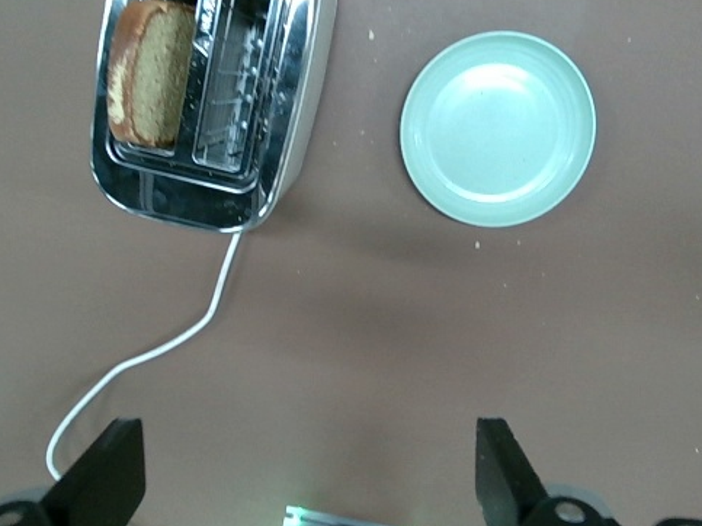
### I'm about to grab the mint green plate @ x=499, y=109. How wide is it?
Around 20 cm, I'd say.

